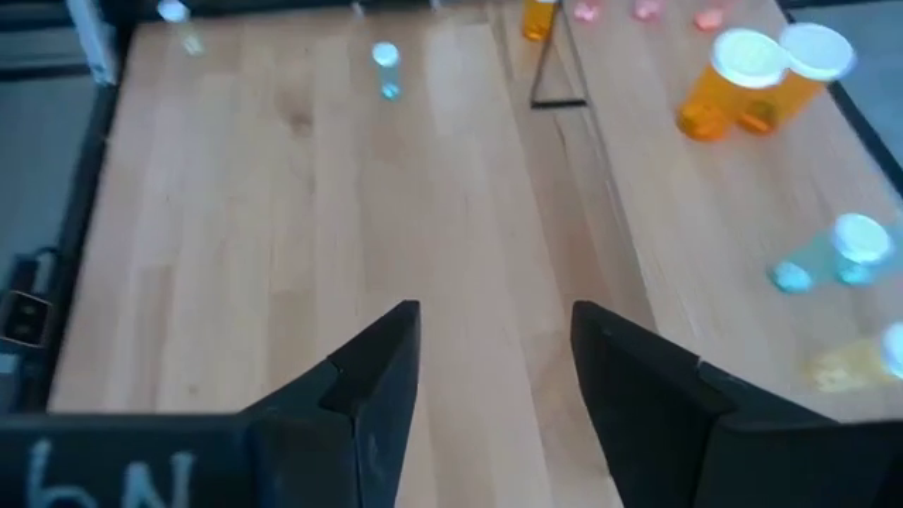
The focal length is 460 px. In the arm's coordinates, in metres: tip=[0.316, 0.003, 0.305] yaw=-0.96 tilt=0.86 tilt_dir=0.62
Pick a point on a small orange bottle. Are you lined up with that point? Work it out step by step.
Small orange bottle: at (748, 64)
Where the gripper would land, going straight down: (464, 451)
Gap right in the picture ~ 0.186 m
Gap up in the picture ~ 0.219 m
Picture right, in the arm's axes = (cos(yaw), sin(yaw)) = (cos(-0.96), sin(-0.96)) = (0.574, -0.819)
Picture up, in the arm's axes = (-sin(yaw), cos(yaw)) = (0.819, 0.574)
Move = gap right * picture right + gap up * picture up = 0.186 * (0.574, -0.819) + 0.219 * (0.819, 0.574) = (0.286, -0.027) m
Target = tip + move = (0.316, 0.003) + (0.286, -0.027) = (0.602, -0.024) m
Distance to move = sqrt(0.286**2 + (-0.027)**2) = 0.287 m
Lined up (within 0.02 m)? 0.287 >= 0.02, so no
